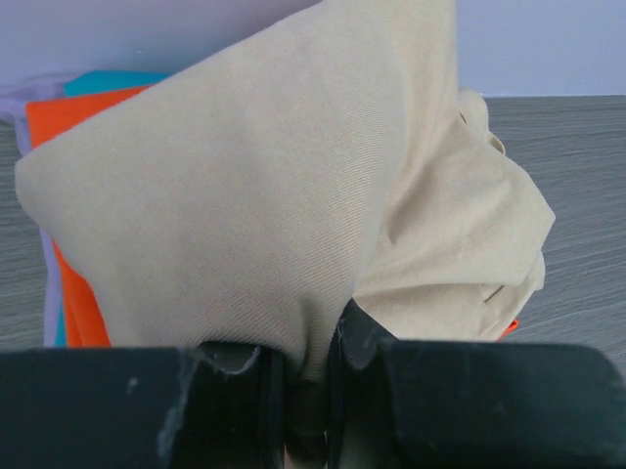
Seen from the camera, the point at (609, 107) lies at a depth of 15 in.
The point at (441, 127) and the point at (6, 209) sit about 10 in from each other.
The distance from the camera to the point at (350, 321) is 4 in.
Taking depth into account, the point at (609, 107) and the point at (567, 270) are 7 in apart.
